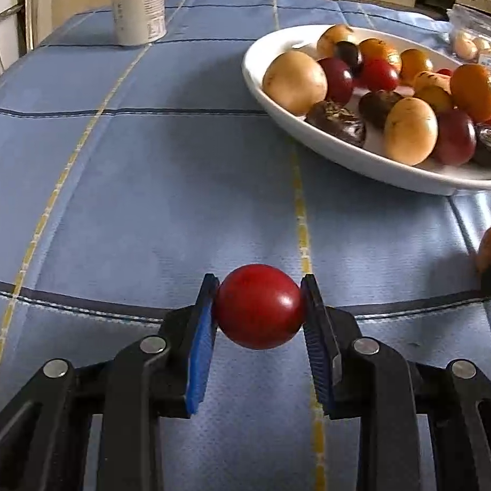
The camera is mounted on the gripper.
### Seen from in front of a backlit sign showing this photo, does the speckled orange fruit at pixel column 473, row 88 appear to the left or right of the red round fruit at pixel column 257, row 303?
Right.

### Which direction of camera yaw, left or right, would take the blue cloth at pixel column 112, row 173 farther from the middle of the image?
Right.

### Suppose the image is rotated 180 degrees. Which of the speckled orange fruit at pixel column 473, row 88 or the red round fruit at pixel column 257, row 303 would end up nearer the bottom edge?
The speckled orange fruit.

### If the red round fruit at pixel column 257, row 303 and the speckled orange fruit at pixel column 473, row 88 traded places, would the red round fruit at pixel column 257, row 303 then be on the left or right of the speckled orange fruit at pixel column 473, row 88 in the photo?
Right.

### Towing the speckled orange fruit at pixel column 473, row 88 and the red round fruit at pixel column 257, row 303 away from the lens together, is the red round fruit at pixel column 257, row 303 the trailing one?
Yes.

